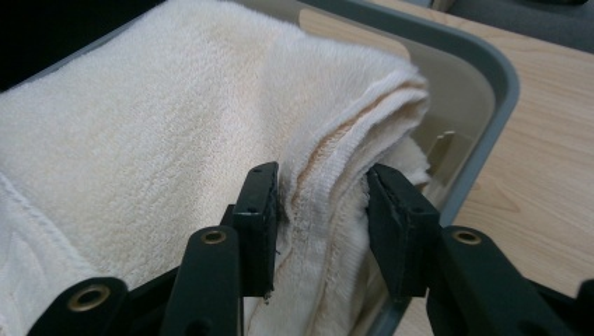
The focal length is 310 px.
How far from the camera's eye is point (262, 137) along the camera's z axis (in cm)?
11.2

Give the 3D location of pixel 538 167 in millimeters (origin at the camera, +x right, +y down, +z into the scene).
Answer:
(162, -1, 201)

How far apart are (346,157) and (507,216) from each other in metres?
0.155

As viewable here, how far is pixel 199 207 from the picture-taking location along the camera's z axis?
0.105 meters

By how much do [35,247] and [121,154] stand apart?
0.041 meters

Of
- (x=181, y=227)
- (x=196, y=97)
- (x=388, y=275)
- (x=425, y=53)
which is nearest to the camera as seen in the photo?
(x=388, y=275)

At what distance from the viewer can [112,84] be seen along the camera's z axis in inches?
5.17

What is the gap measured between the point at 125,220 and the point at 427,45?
15.8 centimetres

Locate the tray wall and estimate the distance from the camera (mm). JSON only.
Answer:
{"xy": [502, 90], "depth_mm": 130}

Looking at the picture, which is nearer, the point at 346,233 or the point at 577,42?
the point at 346,233

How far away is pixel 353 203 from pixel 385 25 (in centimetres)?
12.0

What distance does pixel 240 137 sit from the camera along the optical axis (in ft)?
0.382

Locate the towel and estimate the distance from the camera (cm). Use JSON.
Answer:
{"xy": [153, 119], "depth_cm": 12.0}

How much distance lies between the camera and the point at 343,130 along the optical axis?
0.086 meters

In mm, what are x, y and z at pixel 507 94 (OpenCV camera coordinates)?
(86, -30, 123)

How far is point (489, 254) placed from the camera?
0.062 meters

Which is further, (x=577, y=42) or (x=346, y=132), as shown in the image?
(x=577, y=42)

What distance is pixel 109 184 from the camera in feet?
0.349

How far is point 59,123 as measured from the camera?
12.3 centimetres
